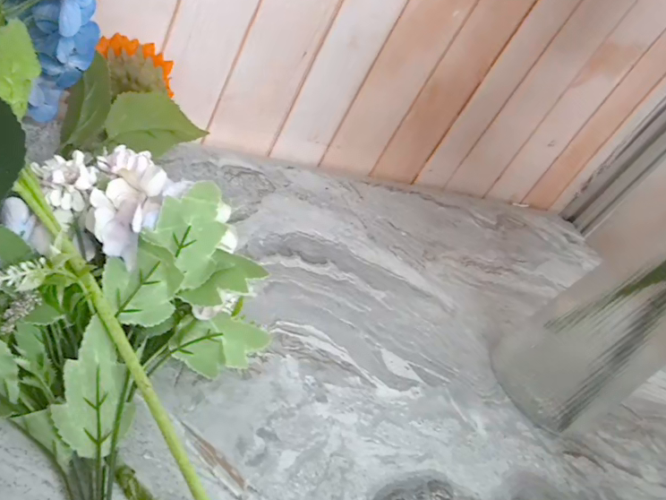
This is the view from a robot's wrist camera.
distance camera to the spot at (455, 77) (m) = 0.670
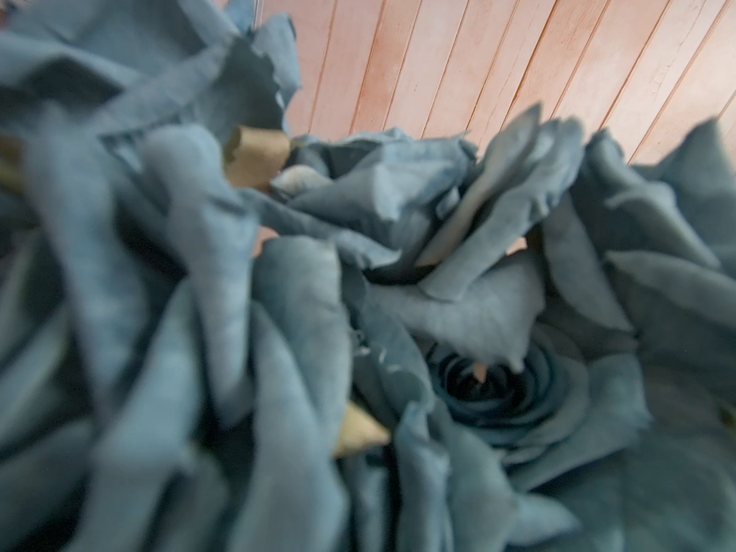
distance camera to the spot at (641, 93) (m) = 0.446
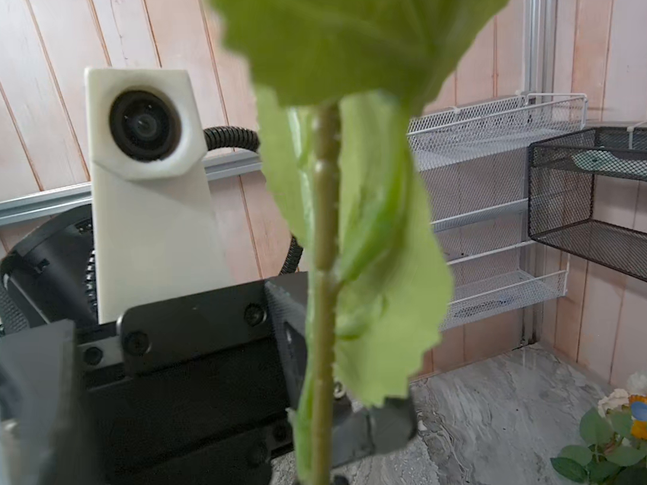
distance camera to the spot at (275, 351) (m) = 0.144
